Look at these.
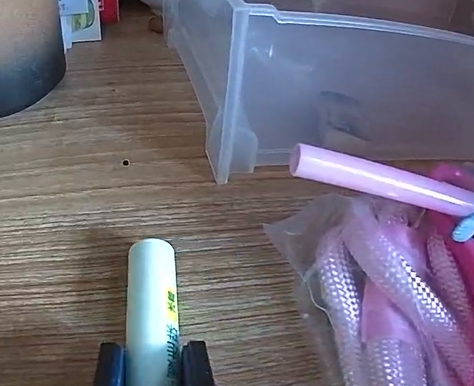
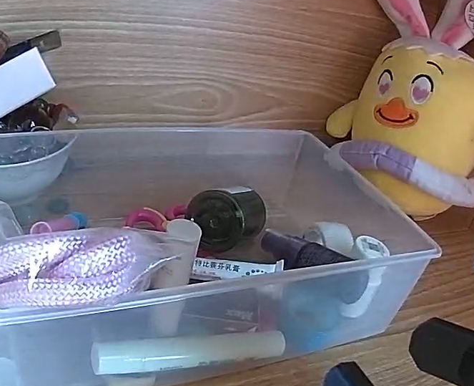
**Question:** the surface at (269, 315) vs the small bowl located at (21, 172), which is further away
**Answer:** The small bowl located at (21, 172).

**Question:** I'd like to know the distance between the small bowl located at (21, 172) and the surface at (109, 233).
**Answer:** Approximately 156 millimetres.

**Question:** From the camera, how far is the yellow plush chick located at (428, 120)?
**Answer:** Approximately 370 millimetres.

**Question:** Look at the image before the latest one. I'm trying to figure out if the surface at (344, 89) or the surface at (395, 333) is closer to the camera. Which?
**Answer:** The surface at (395, 333).

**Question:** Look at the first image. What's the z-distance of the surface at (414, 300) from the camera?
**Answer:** Approximately 122 millimetres.

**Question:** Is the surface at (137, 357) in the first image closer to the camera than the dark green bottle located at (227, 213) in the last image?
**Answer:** Yes.

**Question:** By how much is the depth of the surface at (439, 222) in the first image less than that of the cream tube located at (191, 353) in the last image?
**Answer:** 54 millimetres.

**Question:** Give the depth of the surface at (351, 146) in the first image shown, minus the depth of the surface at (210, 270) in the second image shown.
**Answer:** -62 millimetres.

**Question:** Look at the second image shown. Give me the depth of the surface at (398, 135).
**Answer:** Approximately 385 millimetres.

